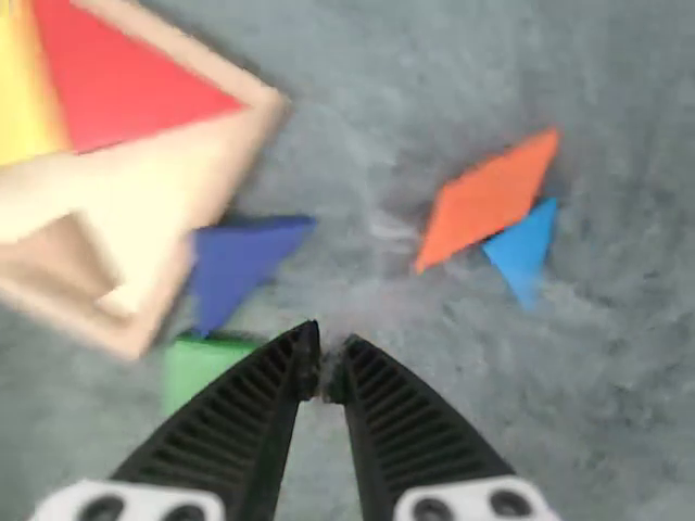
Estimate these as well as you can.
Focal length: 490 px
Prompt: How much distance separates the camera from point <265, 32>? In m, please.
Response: 0.194 m

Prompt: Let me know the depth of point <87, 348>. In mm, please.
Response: 219 mm

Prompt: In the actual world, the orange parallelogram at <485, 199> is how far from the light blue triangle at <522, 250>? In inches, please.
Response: 1.1 in

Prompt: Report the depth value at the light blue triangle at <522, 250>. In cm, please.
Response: 20.6 cm

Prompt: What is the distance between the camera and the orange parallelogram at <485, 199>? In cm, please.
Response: 19.9 cm

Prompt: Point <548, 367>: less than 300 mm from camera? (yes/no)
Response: Yes

